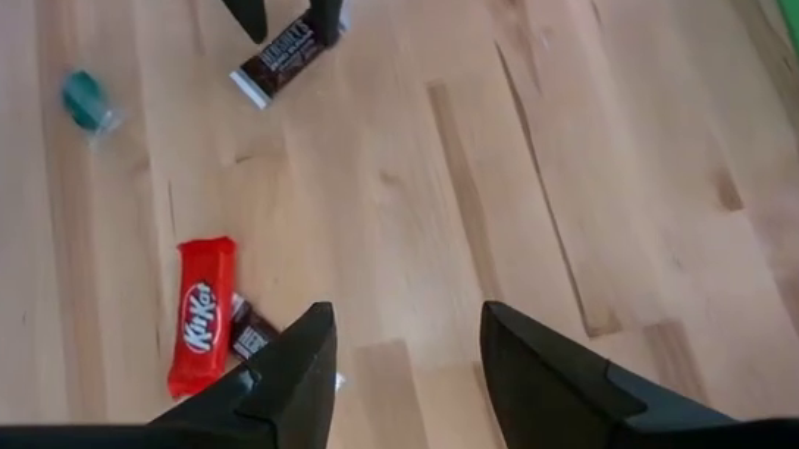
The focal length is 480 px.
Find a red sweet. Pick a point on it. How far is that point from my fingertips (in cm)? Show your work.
Where the fingertips would meet: at (421, 328), depth ≈ 10.9 cm
Red sweet: at (201, 316), depth ≈ 25.7 cm
Forward = object depth - fingertip depth = 25.7 - 10.9 = 14.8 cm
Right of the fingertips ≈ -10.3 cm
Down from the fingertips ≈ 1.9 cm
Straight-line distance = sqrt(forward^2 + right^2 + down^2) = sqrt(14.8^2 + (-10.3)^2 + 1.9^2) = 18.1 cm
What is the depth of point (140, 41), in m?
0.320
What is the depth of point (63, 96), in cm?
31.0
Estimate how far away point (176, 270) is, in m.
0.282
